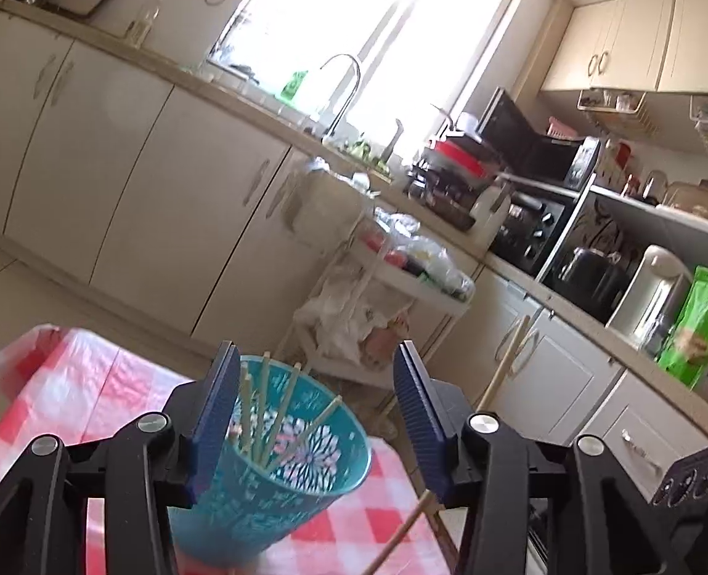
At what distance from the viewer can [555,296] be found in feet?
3.082

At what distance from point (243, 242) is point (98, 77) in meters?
0.647

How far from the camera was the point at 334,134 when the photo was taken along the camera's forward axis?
4.554 ft

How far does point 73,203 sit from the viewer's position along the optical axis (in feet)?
2.817

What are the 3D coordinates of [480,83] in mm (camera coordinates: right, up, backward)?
(631, 950, -1551)

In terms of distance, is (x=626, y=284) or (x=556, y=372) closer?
(x=556, y=372)

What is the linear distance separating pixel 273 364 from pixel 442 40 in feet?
5.948

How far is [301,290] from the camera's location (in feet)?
3.717

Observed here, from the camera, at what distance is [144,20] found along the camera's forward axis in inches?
40.07

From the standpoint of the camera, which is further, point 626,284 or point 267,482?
point 626,284

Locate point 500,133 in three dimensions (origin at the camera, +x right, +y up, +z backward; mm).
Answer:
(632, 627, -1420)

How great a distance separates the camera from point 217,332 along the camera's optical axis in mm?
1134

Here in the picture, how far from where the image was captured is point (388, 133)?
5.138 ft

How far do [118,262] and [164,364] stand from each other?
33.9cm

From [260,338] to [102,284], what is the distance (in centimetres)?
53.3

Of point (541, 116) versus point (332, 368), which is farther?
point (541, 116)

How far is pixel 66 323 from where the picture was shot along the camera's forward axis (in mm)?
862

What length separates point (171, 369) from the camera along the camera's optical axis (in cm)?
102.9

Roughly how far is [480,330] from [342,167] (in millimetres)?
646

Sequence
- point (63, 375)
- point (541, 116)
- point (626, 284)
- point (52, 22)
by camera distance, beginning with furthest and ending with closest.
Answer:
point (541, 116) → point (626, 284) → point (52, 22) → point (63, 375)

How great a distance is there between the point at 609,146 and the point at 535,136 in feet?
1.230

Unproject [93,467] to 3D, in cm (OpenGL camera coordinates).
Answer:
(-5.3, -4.0, -6.0)

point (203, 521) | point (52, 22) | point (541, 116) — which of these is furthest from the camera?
point (541, 116)
